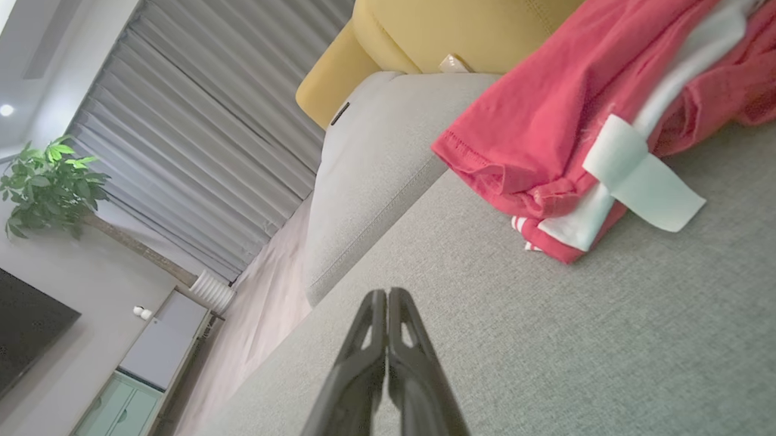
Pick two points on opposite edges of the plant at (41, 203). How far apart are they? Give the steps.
Physical span ~ 78.2 cm
Opposite edges: (14, 237), (79, 157)
Span in pixels = sqrt((79 - 14)**2 + (237 - 157)**2) = 103 px
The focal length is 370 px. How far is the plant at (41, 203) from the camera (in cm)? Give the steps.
Distance from the camera = focal length * physical span / span in pixels = 370 * 78.2 / 103 = 280.9 cm
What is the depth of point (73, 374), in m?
2.335
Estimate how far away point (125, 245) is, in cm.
321.9
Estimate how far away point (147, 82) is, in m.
3.263
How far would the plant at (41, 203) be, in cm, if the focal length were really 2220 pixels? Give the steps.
Distance from the camera = focal length * physical span / span in pixels = 2220 * 78.2 / 103 = 1685.5 cm
